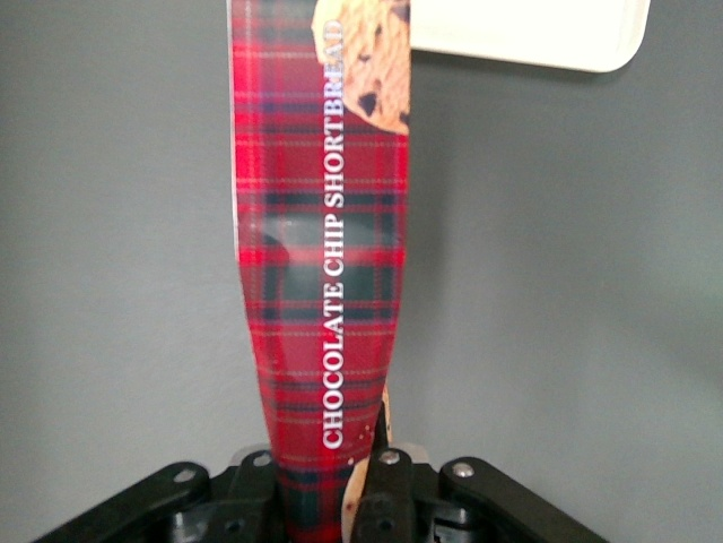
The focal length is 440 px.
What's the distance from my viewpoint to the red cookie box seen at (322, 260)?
About 9.9 centimeters.
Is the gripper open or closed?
Closed on the red package
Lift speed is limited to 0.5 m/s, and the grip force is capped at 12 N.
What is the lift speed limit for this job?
The lift speed limit is 0.5 m/s.
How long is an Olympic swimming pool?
50 metres
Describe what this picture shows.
A black gripper holds a red tartan package of chocolate chip shortbread above a plain grey surface, with the edge of a cream-coloured tray at the top.
